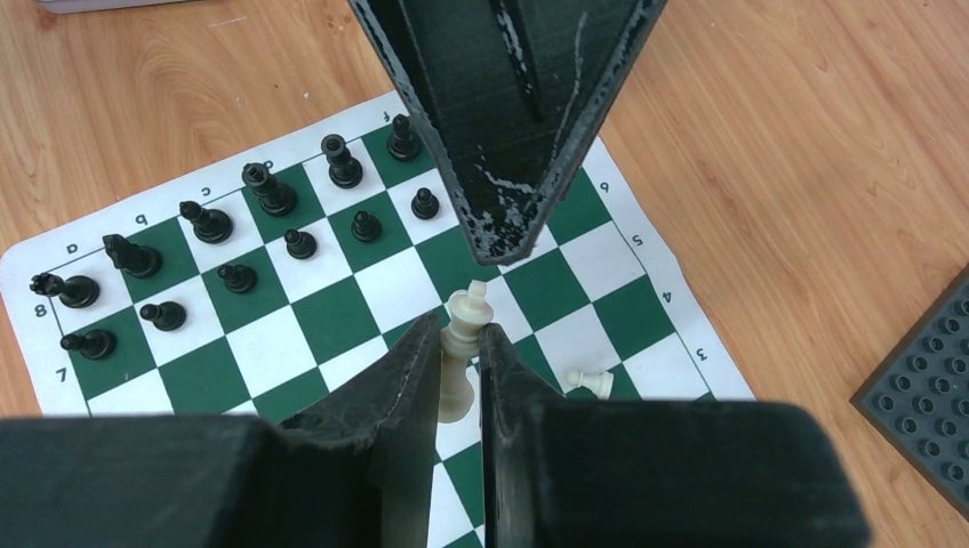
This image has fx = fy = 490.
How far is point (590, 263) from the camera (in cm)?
28.2
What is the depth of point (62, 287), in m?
0.24
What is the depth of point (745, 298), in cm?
28.6
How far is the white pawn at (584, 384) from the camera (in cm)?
26.2
